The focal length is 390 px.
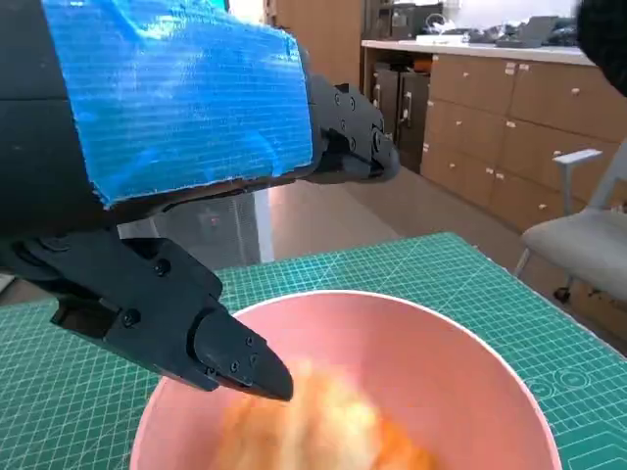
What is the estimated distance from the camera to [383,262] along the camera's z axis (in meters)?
0.49

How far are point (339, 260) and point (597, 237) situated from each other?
3.237 feet

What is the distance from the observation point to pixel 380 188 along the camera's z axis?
2.55 m

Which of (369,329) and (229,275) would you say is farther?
(229,275)

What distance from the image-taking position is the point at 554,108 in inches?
65.69

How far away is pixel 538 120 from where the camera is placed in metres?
1.75

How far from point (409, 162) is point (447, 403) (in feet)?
8.77

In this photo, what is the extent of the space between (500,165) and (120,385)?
6.863 ft

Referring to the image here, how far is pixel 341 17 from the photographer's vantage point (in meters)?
3.03

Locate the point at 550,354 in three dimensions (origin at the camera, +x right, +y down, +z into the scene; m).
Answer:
(0.215, 0.106, 0.344)

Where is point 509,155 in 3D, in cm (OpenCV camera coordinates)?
(99.9, -41.6, 193.0)

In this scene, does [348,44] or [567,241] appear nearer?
[567,241]

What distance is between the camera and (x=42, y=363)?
34.6 centimetres

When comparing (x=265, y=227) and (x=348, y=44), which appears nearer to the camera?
(x=265, y=227)

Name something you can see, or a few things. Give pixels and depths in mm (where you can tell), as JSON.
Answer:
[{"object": "mat", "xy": [460, 265], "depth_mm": 479}, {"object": "bread", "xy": [323, 426]}, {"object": "bowl", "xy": [460, 376], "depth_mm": 239}]

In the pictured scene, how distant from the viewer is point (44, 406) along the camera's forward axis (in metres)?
0.30

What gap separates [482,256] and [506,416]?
0.33m

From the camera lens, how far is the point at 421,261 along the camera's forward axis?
49.0cm
